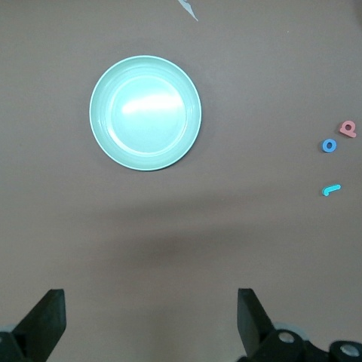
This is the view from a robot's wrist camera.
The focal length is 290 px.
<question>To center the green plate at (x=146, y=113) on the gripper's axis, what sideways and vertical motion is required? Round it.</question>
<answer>Left by 0.03 m / up by 0.16 m.</answer>
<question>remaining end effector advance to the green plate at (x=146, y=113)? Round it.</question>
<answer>0.38 m.</answer>
